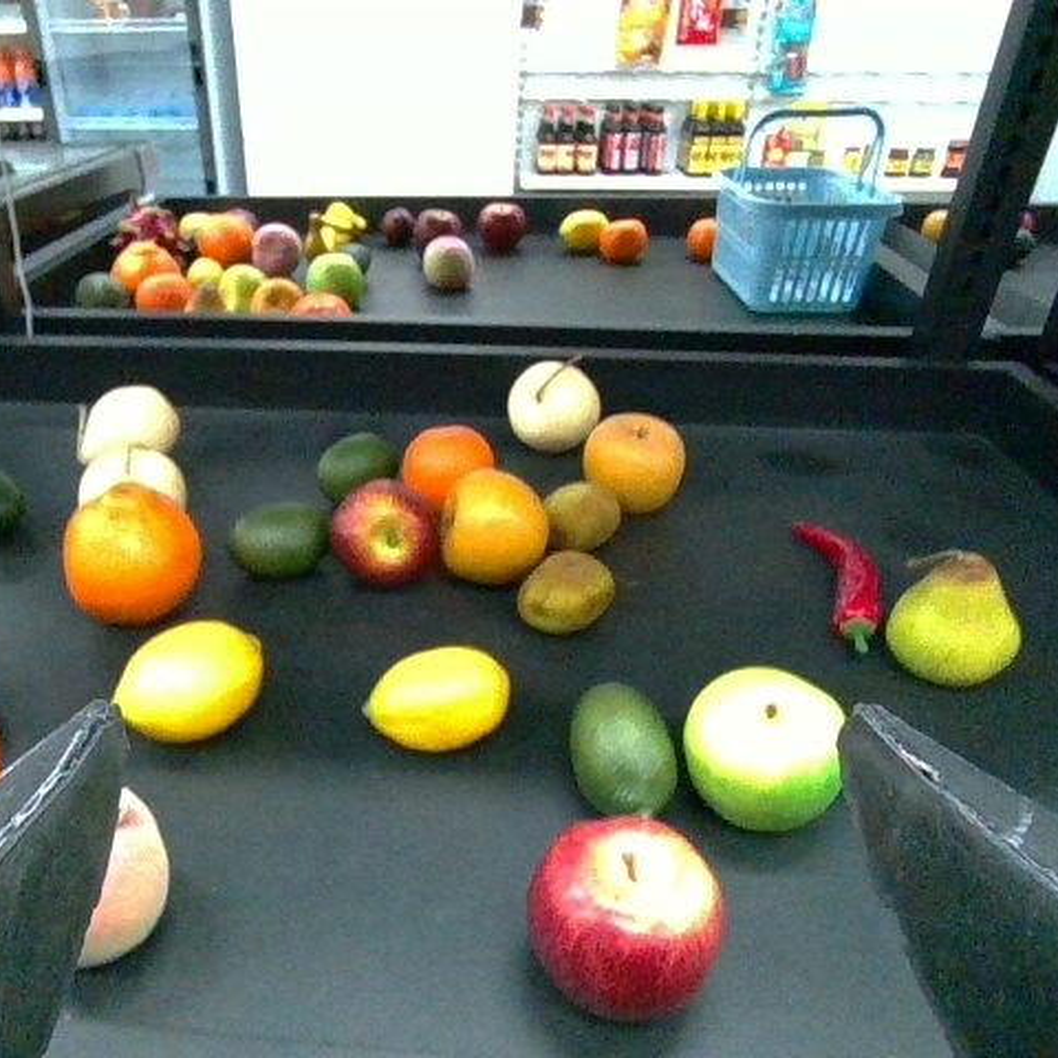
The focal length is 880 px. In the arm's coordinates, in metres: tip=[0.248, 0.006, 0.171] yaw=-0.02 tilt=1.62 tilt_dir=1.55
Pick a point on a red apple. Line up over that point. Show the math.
Red apple: pixel (624, 913)
Spot straight below the gripper: below the picture
Offset right in the picture ≈ 0.076 m
Offset up in the picture ≈ 0.173 m
Picture right, in the arm's axes = (cos(yaw), sin(yaw)) = (cos(-0.02), sin(-0.02)) = (1.000, -0.020)
Picture up, in the arm's axes = (-sin(yaw), cos(yaw)) = (0.020, 1.000)
Move = offset right · picture right + offset up · picture up = 0.076 · (1.000, -0.020) + 0.173 · (0.020, 1.000) = (0.079, 0.171) m
New position = tip + move = (0.248, 0.006) + (0.079, 0.171) = (0.327, 0.177) m
Length of the move = √(0.079² + 0.171²) = 0.188 m
Lined up already (within 0.02 m)? 0.188 ≥ 0.02, so no
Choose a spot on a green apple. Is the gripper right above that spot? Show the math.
Green apple: pixel (761, 743)
Spot straight below the gripper: below the picture
Offset right in the picture ≈ 0.171 m
Offset up in the picture ≈ 0.281 m
Picture right, in the arm's axes = (cos(yaw), sin(yaw)) = (cos(-0.02), sin(-0.02)) = (1.000, -0.020)
Picture up, in the arm's axes = (-sin(yaw), cos(yaw)) = (0.020, 1.000)
Move = offset right · picture right + offset up · picture up = 0.171 · (1.000, -0.020) + 0.281 · (0.020, 1.000) = (0.177, 0.278) m
New position = tip + move = (0.248, 0.006) + (0.177, 0.278) = (0.425, 0.284) m
Length of the move = √(0.177² + 0.278²) = 0.330 m
Lined up (within 0.02 m)? 0.330 ≥ 0.02, so no
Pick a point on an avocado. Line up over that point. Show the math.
Avocado: pixel (624, 743)
Spot straight below the gripper: below the picture
Offset right in the picture ≈ 0.105 m
Offset up in the picture ≈ 0.299 m
Picture right, in the arm's axes = (cos(yaw), sin(yaw)) = (cos(-0.02), sin(-0.02)) = (1.000, -0.020)
Picture up, in the arm's axes = (-sin(yaw), cos(yaw)) = (0.020, 1.000)
Move = offset right · picture right + offset up · picture up = 0.105 · (1.000, -0.020) + 0.299 · (0.020, 1.000) = (0.111, 0.297) m
New position = tip + move = (0.248, 0.006) + (0.111, 0.297) = (0.359, 0.303) m
Length of the move = √(0.111² + 0.297²) = 0.317 m
Lined up already (within 0.02 m)? 0.317 ≥ 0.02, so no
